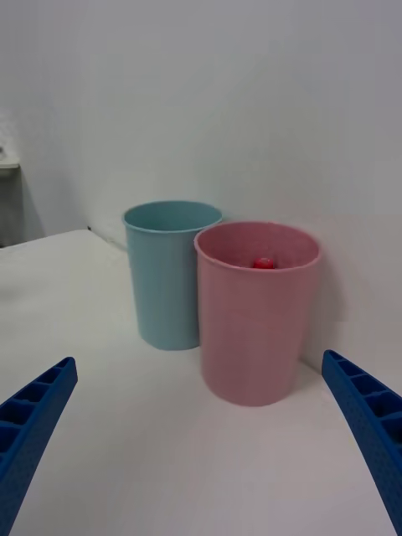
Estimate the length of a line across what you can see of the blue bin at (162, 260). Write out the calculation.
Physical size ≈ 26.2 cm
Edges: (172, 201), (172, 349)
Size in the image = 349 − 201 = 148 px
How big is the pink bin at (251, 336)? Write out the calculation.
Physical size ≈ 26.5 cm
Edges: (258, 222), (258, 405)
Size in the image = 405 − 222 = 183 px
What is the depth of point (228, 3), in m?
0.449
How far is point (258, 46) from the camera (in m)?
0.435
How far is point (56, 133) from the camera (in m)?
1.082
